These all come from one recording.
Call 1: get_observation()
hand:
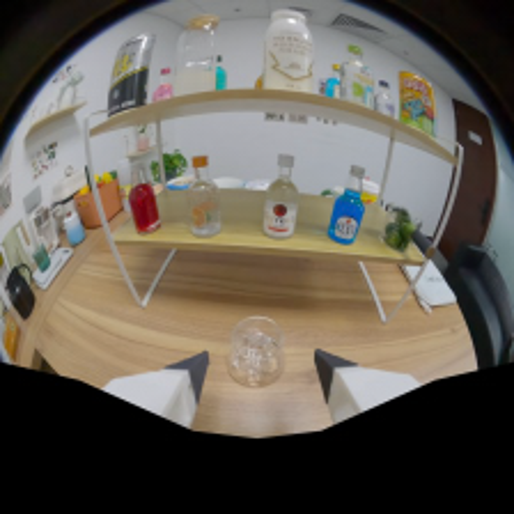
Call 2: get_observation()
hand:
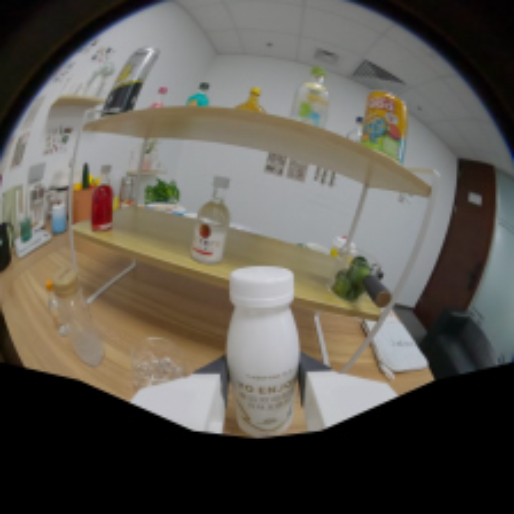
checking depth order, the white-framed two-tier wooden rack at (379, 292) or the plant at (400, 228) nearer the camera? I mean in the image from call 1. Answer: That would be the plant.
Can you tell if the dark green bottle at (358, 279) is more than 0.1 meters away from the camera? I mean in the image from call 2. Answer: Yes.
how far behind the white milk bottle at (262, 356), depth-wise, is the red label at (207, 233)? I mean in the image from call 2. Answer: 0.115 meters behind.
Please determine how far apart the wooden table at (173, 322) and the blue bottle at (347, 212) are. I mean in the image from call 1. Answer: I'd say 0.322 meters.
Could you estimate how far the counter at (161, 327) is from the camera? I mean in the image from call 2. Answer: Somewhere near 0.312 meters.
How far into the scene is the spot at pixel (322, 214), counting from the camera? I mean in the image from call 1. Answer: Maybe 0.309 meters.
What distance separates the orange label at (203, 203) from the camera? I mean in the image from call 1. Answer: Around 0.212 meters.
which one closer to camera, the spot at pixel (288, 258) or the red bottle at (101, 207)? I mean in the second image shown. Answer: The red bottle at (101, 207) is nearer the lens.
